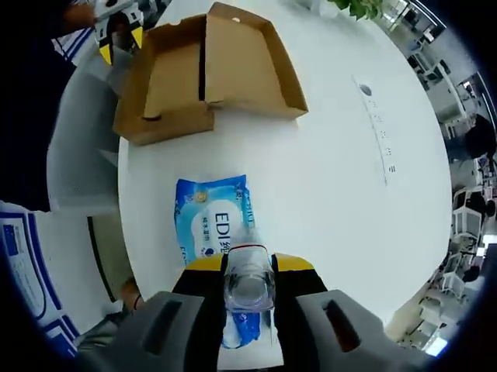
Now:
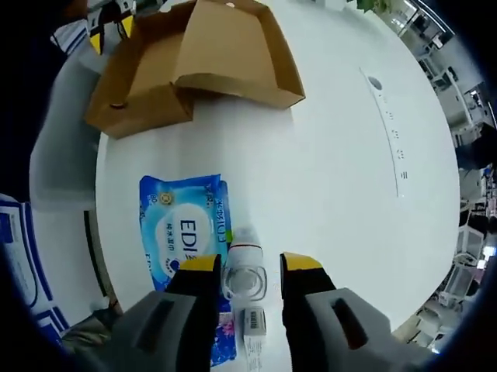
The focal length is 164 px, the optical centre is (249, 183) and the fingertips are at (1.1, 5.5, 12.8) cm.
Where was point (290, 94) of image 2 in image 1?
[297, 110]
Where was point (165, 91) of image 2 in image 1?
[199, 108]
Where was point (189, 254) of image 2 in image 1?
[223, 241]
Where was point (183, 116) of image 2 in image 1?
[206, 126]
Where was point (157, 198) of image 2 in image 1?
[193, 197]
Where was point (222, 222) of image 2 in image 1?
[251, 212]
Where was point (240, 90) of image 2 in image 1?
[259, 108]
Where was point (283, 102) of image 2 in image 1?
[291, 116]
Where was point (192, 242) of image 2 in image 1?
[226, 230]
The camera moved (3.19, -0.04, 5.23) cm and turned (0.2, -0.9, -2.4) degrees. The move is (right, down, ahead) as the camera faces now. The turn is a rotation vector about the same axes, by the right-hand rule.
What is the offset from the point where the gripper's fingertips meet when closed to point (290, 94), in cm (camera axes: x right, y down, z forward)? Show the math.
In image 1: (297, 110)
Lens distortion: too large to triangulate
Estimated depth ≈ 17.0 cm
Right of the camera ≈ 5.0 cm
Down from the camera ≈ -10.7 cm
Offset = (right, down, depth) - fingertips = (5.0, -10.7, 17.0) - (1.1, 5.5, 12.8) = (3.9, -16.2, 4.2) cm
Between the fingers? no
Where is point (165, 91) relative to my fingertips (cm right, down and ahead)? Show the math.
In image 1: (199, 108)
Lens distortion: too large to triangulate
Estimated depth ≈ 14.0 cm
Right of the camera ≈ -9.1 cm
Down from the camera ≈ -9.9 cm
Offset = (right, down, depth) - fingertips = (-9.1, -9.9, 14.0) - (1.1, 5.5, 12.8) = (-10.2, -15.4, 1.2) cm
Between the fingers? no
